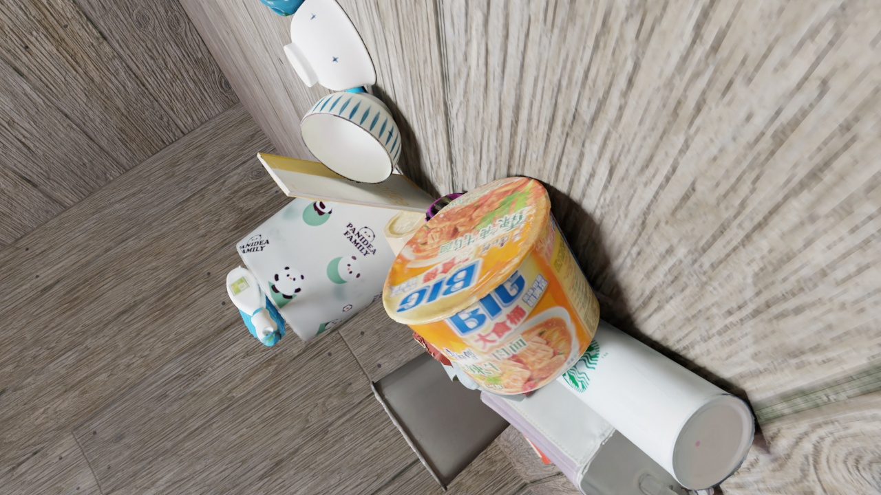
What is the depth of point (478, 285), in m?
0.441
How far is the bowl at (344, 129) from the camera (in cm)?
72.6
